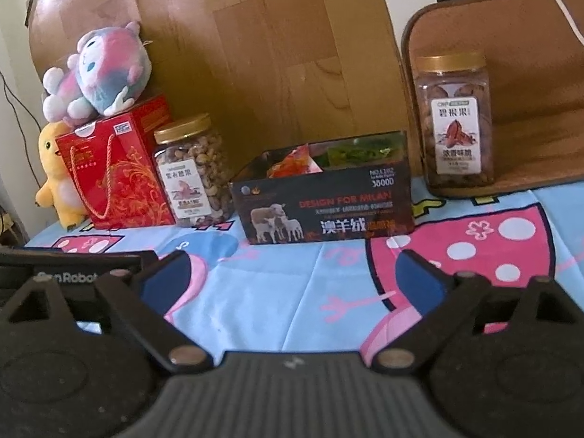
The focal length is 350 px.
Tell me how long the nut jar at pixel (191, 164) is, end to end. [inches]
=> 6.2 in
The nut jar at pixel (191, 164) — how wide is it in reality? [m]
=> 0.102 m
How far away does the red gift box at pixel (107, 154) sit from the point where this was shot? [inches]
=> 19.3 in
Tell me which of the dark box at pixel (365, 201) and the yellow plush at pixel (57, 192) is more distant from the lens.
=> The yellow plush
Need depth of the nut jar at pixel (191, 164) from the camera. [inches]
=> 18.7 in
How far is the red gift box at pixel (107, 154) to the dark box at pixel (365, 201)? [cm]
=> 38.7 cm
